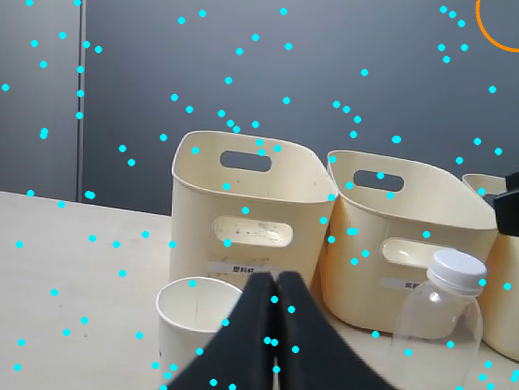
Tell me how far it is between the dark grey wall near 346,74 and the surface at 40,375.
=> Around 71.2 centimeters.
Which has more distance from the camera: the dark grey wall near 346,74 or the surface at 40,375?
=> My answer is the dark grey wall near 346,74.
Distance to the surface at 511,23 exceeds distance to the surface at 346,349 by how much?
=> Depth difference is 72.8 centimeters.
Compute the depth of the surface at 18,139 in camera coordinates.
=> Roughly 91.0 centimeters from the viewpoint.
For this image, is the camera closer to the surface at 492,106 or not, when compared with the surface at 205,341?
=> no
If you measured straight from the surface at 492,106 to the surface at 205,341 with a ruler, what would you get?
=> Approximately 77.8 centimeters.
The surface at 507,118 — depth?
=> 87.7 centimeters, roughly.
